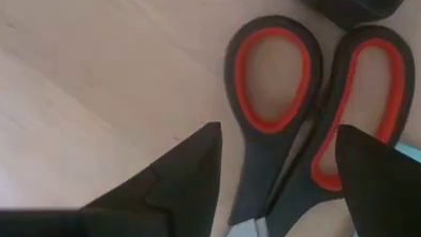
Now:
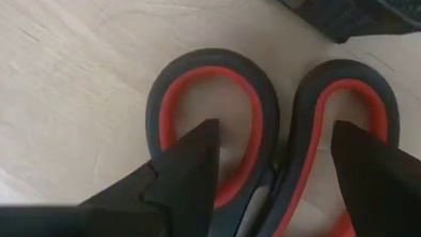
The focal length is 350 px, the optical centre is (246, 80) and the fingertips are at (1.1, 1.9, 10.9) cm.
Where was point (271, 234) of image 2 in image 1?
[312, 158]
